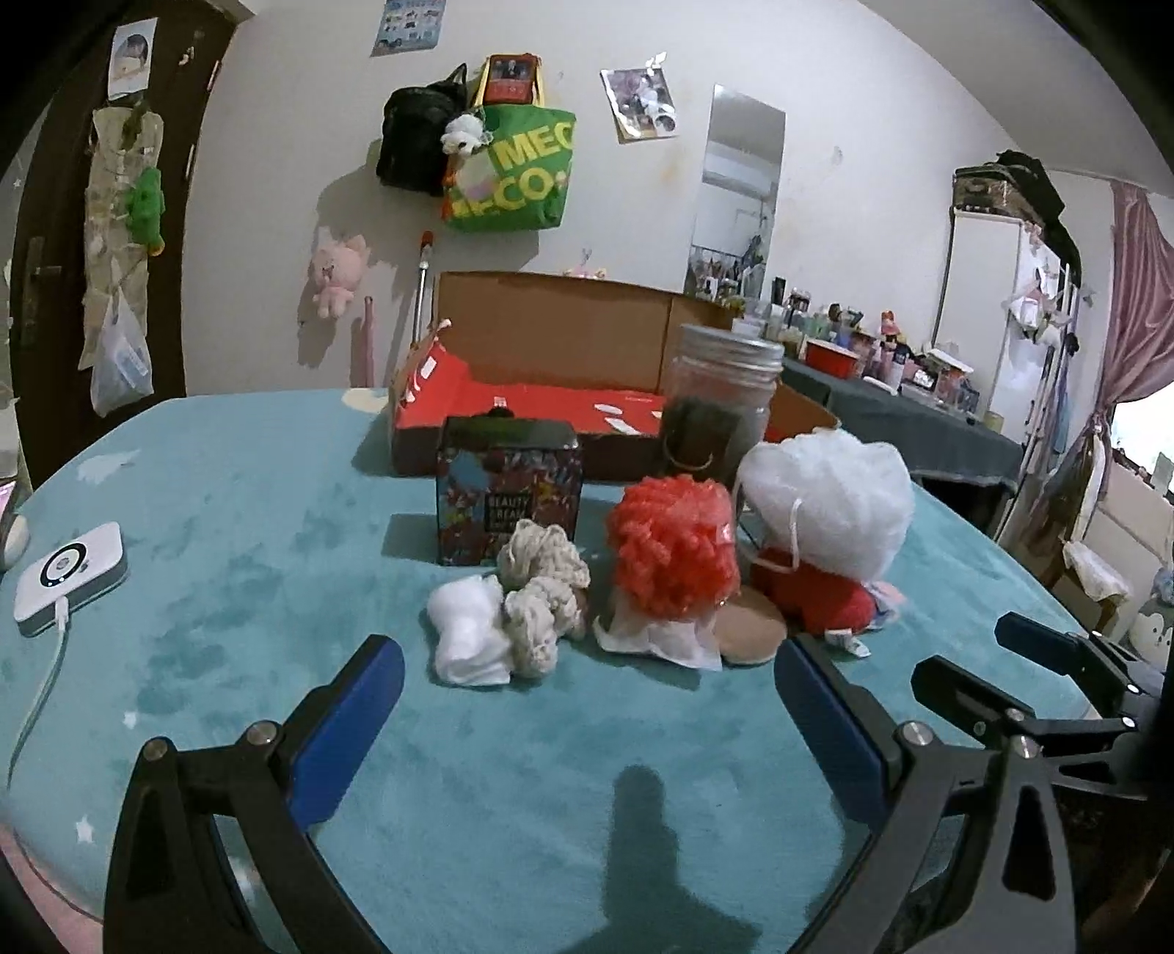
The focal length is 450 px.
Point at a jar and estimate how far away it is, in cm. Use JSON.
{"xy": [719, 382], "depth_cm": 20.0}
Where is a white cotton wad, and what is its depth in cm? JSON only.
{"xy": [475, 647], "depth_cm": 15.1}
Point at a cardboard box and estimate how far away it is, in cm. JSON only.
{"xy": [569, 349], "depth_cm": 51.6}
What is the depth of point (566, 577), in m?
0.17
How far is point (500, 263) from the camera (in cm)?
117.0
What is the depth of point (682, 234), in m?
1.21
